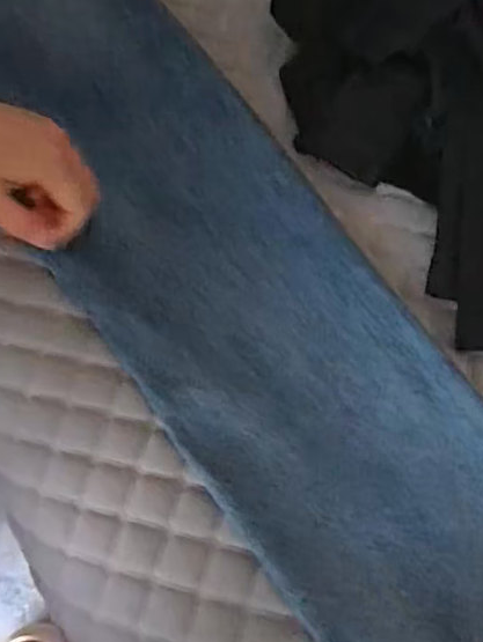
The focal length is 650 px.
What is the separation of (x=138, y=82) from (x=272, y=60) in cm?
13.1

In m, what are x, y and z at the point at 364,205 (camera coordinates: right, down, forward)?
(0.104, -0.098, 0.543)

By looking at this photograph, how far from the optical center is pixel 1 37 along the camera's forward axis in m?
0.56

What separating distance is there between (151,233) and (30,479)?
200 mm

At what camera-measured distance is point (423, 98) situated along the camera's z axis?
0.51m

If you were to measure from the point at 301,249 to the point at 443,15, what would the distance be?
218 mm

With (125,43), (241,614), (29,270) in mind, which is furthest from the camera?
(125,43)

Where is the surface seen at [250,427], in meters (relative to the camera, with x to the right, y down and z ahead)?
(0.007, 0.072, 0.449)

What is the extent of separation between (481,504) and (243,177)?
0.30 meters

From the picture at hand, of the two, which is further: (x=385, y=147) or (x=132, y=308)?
(x=385, y=147)

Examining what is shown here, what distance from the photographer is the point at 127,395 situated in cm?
46.5

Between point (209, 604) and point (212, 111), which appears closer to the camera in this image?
point (209, 604)

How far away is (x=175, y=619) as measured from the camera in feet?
1.35

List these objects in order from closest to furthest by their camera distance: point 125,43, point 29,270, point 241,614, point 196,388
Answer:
point 241,614, point 196,388, point 29,270, point 125,43

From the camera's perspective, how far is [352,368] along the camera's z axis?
1.548 feet

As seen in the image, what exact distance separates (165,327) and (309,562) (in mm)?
187

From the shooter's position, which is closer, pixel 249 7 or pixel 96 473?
pixel 96 473

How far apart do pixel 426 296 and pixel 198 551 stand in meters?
0.26

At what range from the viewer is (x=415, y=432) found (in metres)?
0.45

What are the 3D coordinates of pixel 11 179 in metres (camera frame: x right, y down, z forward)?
(-0.152, -0.094, 0.432)

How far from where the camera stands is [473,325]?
0.50 m

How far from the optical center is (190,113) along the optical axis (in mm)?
545

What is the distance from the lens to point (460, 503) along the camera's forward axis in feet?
1.44
